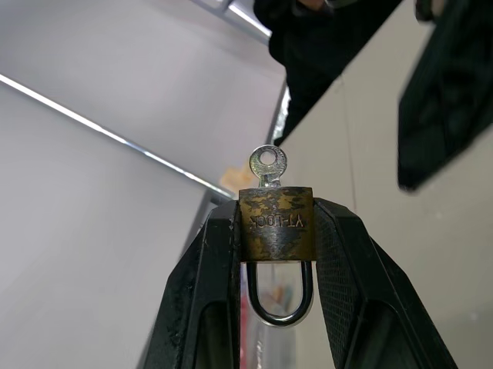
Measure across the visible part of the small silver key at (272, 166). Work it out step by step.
Physical size ≈ 1.3 cm
Edge pixels: (249, 166), (286, 166)
Size in pixels = 286 - 249 = 37 px
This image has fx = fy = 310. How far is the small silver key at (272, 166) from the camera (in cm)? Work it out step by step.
Depth = focal length · physical size / size in pixels = 310 · 1.3 / 37 = 10.9 cm
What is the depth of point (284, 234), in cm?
9.1
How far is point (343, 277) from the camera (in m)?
0.066
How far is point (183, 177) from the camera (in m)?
0.991
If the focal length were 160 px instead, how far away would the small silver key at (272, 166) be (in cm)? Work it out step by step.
Depth = focal length · physical size / size in pixels = 160 · 1.3 / 37 = 5.6 cm
